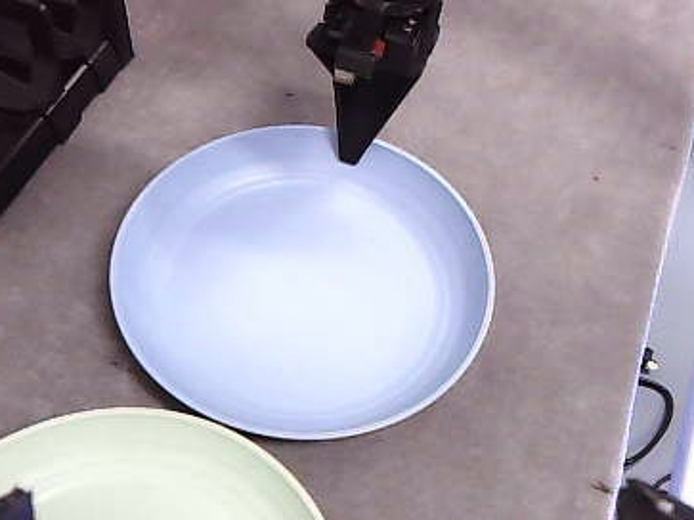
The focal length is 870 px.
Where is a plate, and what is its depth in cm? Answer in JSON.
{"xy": [303, 293], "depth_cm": 47.1}
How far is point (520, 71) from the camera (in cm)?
58.0
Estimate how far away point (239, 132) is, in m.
0.51
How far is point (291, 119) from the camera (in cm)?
54.8
